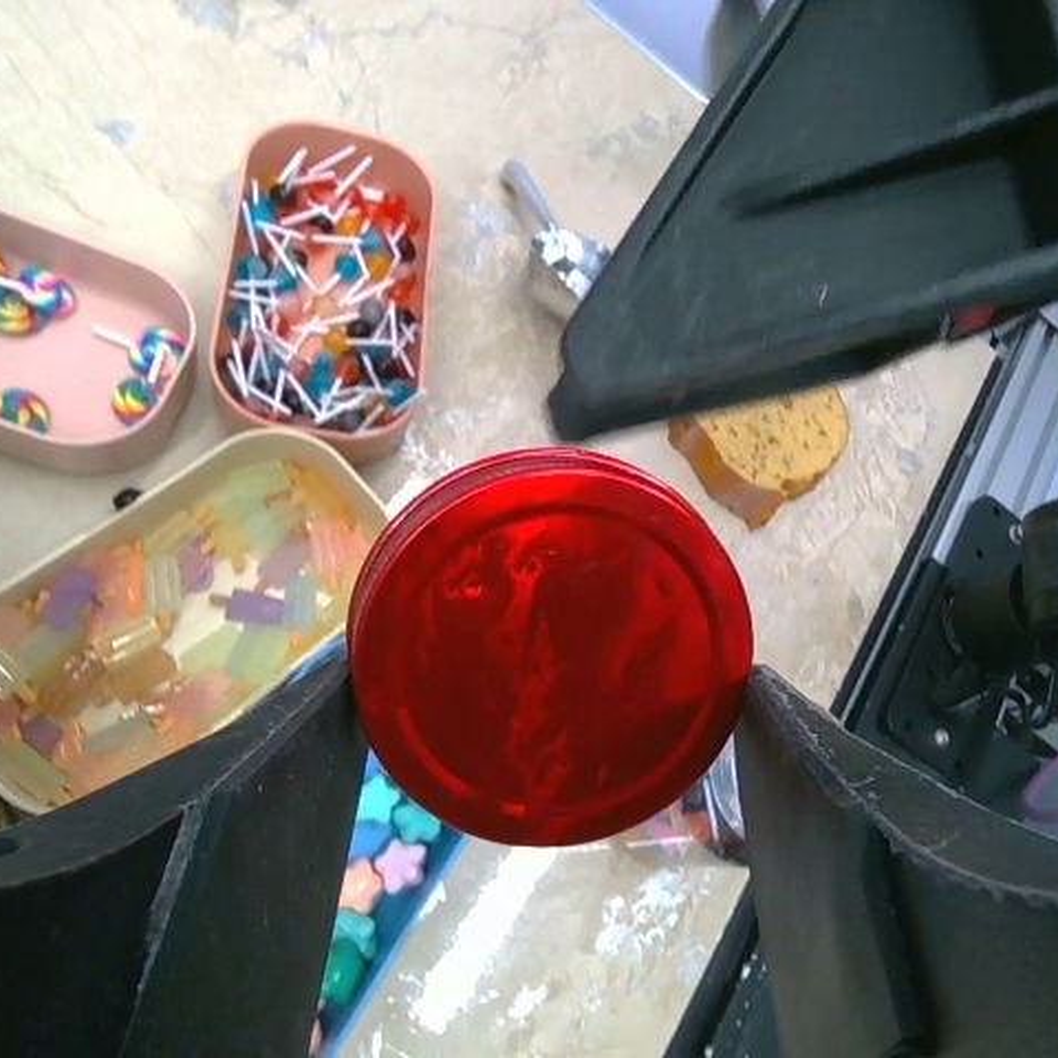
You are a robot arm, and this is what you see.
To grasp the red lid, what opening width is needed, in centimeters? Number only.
6.0
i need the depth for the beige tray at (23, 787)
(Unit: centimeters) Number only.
32.7
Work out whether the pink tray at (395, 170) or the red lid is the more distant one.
pink tray
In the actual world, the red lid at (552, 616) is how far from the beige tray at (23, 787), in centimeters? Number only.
30.5
